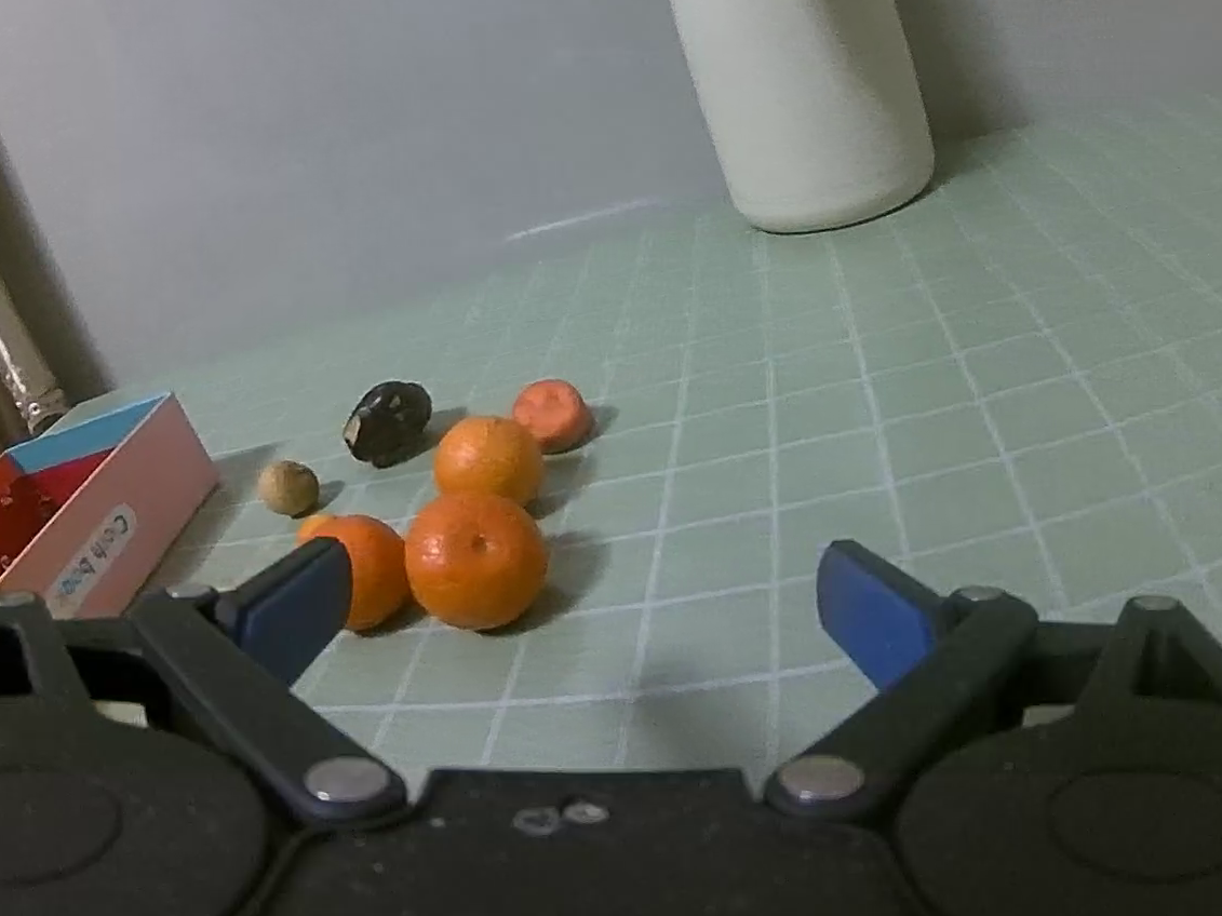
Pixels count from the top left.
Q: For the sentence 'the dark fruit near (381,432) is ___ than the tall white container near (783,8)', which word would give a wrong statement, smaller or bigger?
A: bigger
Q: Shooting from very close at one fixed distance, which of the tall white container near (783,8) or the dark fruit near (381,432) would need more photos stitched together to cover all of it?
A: the tall white container
